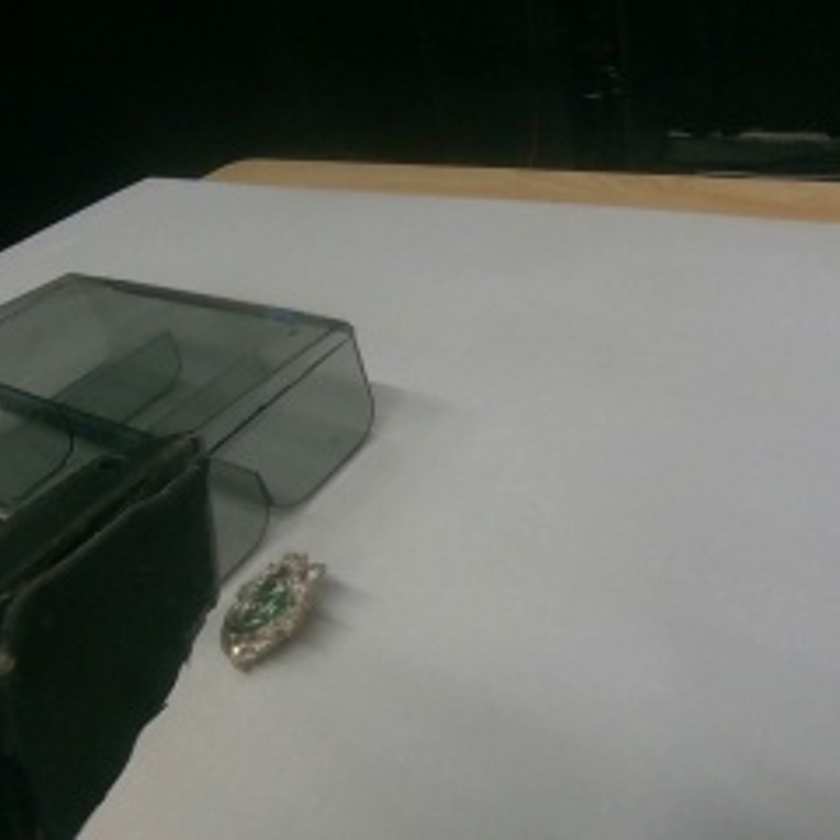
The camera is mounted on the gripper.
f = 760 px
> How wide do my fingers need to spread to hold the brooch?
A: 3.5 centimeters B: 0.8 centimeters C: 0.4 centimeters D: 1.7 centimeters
A: 3.5 centimeters
